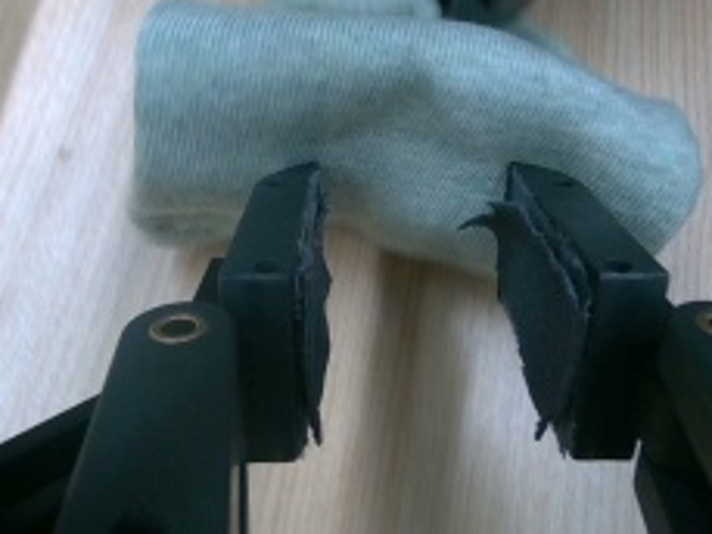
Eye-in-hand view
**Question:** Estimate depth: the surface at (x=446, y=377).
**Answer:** Approximately 12.7cm

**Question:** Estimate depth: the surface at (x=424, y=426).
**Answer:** Approximately 12.5cm

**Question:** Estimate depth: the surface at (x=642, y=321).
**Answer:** Approximately 7.3cm

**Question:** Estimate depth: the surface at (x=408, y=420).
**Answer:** Approximately 12.5cm

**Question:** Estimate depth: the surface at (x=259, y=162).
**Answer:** Approximately 9.5cm

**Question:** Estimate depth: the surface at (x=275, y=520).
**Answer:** Approximately 12.1cm

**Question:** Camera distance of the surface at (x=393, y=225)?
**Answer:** Approximately 10.4cm

